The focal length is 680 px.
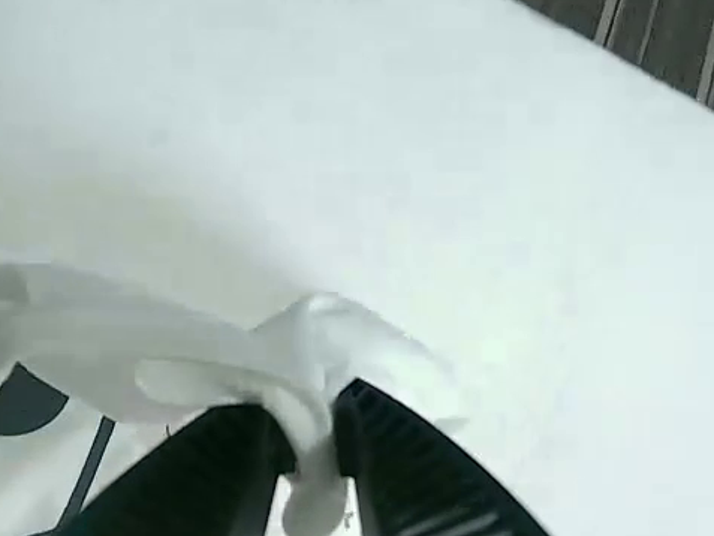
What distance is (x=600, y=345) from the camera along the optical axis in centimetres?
29.5

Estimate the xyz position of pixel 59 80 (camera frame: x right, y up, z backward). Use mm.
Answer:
(-117, 74, -265)

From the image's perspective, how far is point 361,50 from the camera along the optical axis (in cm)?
30.6

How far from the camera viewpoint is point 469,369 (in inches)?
10.85

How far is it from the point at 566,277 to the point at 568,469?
0.265 ft

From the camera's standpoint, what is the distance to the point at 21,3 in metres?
0.271

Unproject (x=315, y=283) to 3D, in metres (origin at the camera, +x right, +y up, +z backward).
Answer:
(-0.017, -0.006, -0.268)

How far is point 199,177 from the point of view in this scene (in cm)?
26.8

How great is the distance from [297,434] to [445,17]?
0.832ft

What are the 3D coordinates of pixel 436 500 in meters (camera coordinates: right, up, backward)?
(0.011, -0.033, -0.096)

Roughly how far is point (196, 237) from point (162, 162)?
0.034 m

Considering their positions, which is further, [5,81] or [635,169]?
[635,169]

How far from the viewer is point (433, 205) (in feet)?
0.961

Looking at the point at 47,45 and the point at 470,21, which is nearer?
the point at 47,45

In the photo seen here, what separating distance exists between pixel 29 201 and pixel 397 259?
14.3cm

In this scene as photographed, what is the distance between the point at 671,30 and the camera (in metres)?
1.399

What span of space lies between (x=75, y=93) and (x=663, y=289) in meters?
0.264

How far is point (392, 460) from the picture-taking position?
0.105 meters

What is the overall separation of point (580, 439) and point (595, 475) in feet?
0.049

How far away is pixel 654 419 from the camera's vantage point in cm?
29.2

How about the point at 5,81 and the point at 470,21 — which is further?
the point at 470,21
